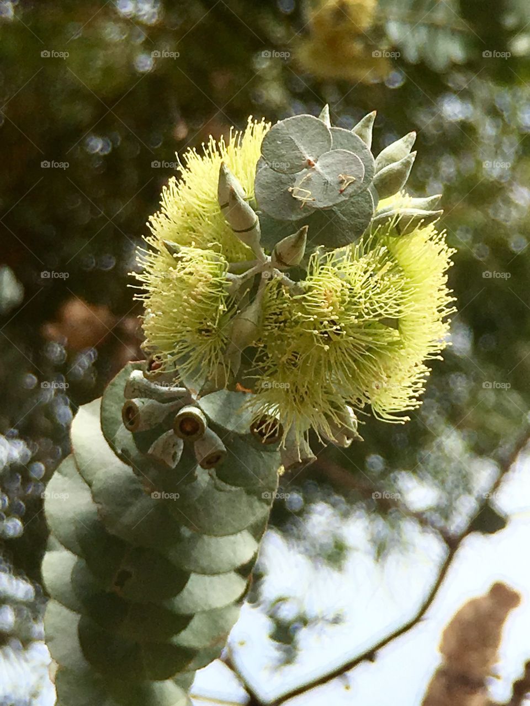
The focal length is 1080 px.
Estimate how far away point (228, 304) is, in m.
0.19
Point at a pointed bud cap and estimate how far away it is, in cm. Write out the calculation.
Position in the image: (243, 220)
Edges: (229, 188), (257, 251)
Size in pixels = √((257 - 229)² + (251 - 188)²) = 69 px
Physical size ≈ 1.1 cm
Depth = focal length · physical size / size in pixels = 1080 · 1.1 / 69 = 17.2 cm
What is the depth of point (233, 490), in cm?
20.5
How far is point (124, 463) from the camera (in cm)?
20.7
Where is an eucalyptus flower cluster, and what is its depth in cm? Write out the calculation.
Position in the image: (299, 279)
Edges: (251, 121), (347, 443)
Size in pixels = √((347 - 251)² + (443 - 121)²) = 336 px
Physical size ≈ 5.9 cm
Depth = focal length · physical size / size in pixels = 1080 · 5.9 / 336 = 19.0 cm
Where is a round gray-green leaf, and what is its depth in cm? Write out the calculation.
Position in the image: (295, 143)
Edges: (265, 158), (328, 128)
Size in pixels = √((328 - 265)² + (158 - 128)²) = 70 px
Physical size ≈ 1.1 cm
Depth = focal length · physical size / size in pixels = 1080 · 1.1 / 70 = 17.0 cm
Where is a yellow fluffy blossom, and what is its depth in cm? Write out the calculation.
Position in the image: (201, 194)
Edges: (179, 244), (252, 119)
Size in pixels = √((252 - 179)² + (244 - 119)²) = 145 px
Physical size ≈ 2.6 cm
Depth = focal length · physical size / size in pixels = 1080 · 2.6 / 145 = 19.4 cm
